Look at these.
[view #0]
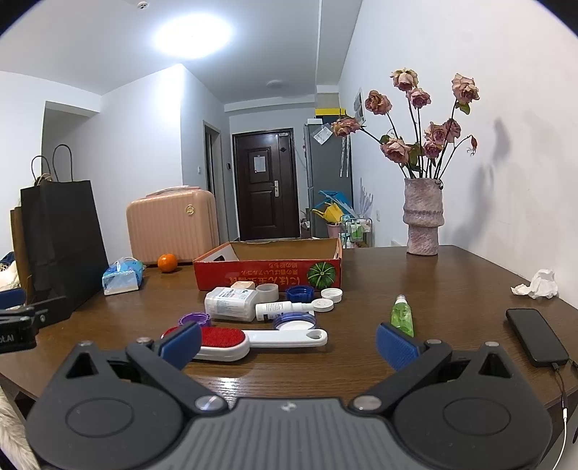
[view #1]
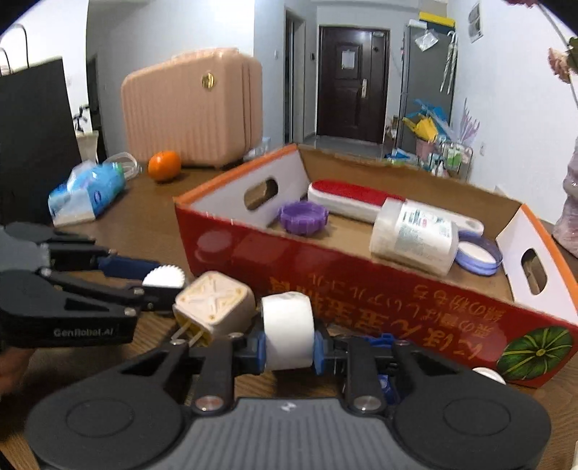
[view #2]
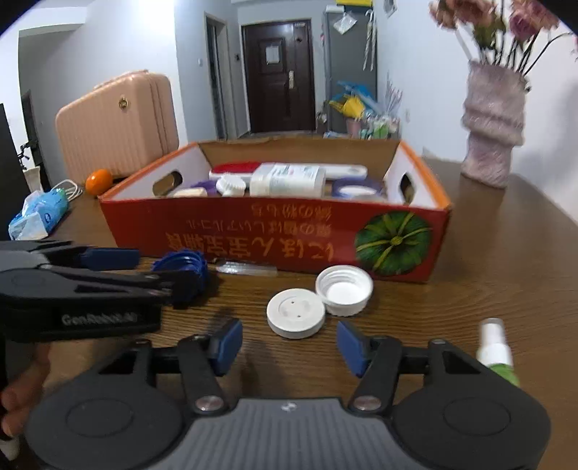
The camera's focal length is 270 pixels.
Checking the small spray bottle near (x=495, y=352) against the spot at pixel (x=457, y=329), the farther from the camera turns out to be the spot at pixel (x=457, y=329).
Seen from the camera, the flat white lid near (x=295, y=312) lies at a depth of 7 inches.
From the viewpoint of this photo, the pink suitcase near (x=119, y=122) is 16 inches away.
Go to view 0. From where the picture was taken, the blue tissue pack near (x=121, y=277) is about 23 inches away.
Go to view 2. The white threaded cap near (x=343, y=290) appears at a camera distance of 7 inches.
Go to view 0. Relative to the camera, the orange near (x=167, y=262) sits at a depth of 29 inches.
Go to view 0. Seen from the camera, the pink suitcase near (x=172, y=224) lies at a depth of 31 inches.
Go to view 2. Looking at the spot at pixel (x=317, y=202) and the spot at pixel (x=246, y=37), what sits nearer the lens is the spot at pixel (x=317, y=202).
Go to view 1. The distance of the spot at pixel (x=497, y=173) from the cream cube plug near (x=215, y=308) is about 60 inches.
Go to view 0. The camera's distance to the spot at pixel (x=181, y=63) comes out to 94 inches.
